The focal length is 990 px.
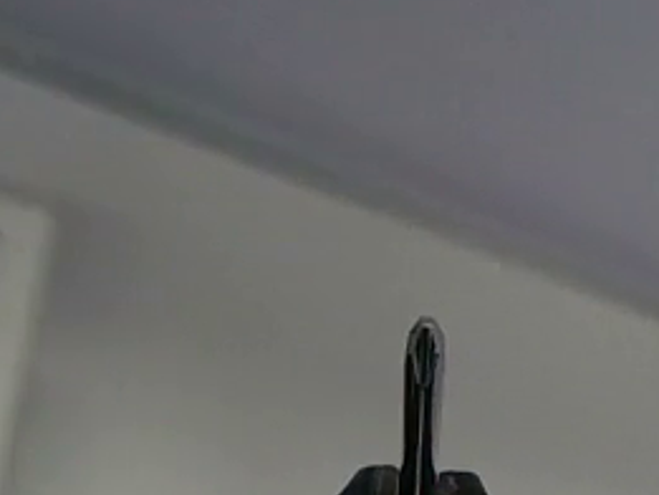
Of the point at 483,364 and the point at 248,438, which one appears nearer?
the point at 248,438

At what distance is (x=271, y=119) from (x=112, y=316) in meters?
0.132

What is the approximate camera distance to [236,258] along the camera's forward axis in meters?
0.513

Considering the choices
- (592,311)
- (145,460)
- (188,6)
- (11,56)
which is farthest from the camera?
(592,311)

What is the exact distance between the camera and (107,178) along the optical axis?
1.676ft

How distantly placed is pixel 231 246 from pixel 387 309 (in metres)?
0.088

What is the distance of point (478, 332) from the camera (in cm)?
54.2

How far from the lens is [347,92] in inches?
19.71

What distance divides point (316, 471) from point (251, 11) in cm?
21.4

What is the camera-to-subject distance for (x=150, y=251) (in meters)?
0.499

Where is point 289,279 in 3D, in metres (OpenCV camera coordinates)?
(-0.020, 0.017, 0.517)

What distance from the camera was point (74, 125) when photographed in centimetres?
52.0

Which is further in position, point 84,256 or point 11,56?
point 11,56

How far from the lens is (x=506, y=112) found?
490mm

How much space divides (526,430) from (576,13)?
219mm

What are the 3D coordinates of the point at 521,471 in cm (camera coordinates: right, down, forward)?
(10.2, 11.8, 50.8)

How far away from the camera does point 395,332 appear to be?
0.523 metres

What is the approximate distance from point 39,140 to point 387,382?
20.8cm

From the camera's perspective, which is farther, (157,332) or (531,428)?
(531,428)

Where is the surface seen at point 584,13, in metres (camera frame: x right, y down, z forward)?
(0.111, -0.100, 0.432)

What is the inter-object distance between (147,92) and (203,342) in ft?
0.439

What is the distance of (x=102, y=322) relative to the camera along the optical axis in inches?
18.58

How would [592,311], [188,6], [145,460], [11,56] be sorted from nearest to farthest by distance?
[145,460], [188,6], [11,56], [592,311]
